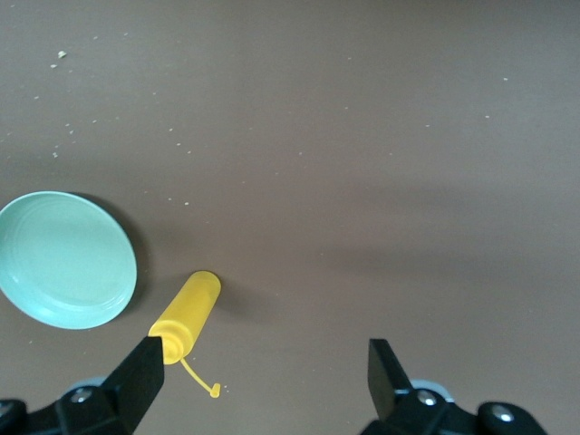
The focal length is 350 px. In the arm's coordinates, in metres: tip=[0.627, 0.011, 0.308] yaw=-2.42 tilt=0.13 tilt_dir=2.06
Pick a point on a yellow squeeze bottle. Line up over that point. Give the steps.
Yellow squeeze bottle: pixel (179, 323)
Going straight down, the gripper lands at: (288, 208)
Offset right in the image ≈ -0.110 m
Offset up in the image ≈ -0.095 m
Image right, in the arm's axes = (cos(yaw), sin(yaw)) = (cos(-2.42), sin(-2.42)) = (-0.751, -0.661)
Image up, in the arm's axes = (-sin(yaw), cos(yaw)) = (0.661, -0.751)
Move = offset right * image right + offset up * image up = -0.110 * (-0.751, -0.661) + (-0.095) * (0.661, -0.751) = (0.020, 0.144) m
New position = tip + move = (0.627, 0.011) + (0.020, 0.144) = (0.647, 0.155) m
Length of the move = sqrt(0.020^2 + 0.144^2) = 0.145 m
Lined up before the move (within 0.02 m)? 0.145 >= 0.02, so no
